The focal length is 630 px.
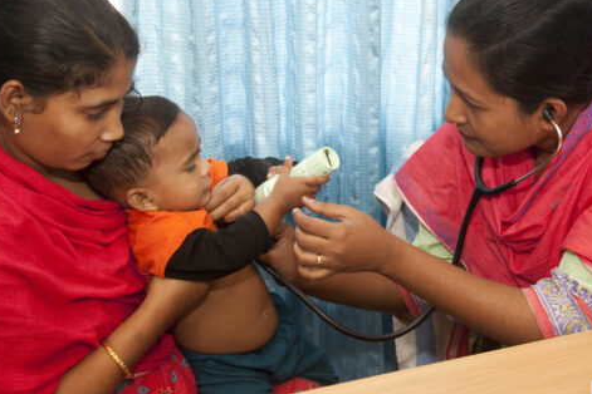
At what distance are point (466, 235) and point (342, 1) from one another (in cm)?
75

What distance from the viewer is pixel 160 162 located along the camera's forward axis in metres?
1.25

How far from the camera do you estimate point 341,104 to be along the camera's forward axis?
1.87 metres

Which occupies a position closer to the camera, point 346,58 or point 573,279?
point 573,279

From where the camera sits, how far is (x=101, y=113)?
1.09m

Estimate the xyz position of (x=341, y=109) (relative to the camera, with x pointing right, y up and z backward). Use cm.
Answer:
(13, 26, -188)

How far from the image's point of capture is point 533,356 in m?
0.96

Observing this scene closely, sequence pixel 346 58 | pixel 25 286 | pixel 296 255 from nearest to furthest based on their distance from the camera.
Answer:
1. pixel 25 286
2. pixel 296 255
3. pixel 346 58

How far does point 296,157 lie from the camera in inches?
73.6

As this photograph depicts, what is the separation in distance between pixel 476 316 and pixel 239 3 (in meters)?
1.00

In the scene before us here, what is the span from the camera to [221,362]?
4.52 feet

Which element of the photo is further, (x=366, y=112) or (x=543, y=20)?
(x=366, y=112)

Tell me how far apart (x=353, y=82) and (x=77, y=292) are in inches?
41.1

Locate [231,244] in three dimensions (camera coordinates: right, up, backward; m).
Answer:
(-0.12, -0.09, -1.20)

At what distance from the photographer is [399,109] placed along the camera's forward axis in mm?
1942

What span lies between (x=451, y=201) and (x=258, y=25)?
2.27 feet

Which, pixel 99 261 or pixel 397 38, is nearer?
pixel 99 261

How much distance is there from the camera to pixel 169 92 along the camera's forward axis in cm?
167

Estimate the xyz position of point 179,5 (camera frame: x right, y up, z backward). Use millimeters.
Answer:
(-298, 489, -1601)

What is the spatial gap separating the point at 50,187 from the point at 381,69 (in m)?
1.11

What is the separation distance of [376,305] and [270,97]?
24.9 inches

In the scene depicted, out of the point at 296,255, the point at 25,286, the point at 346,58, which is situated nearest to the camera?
the point at 25,286

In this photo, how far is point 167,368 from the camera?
1332mm
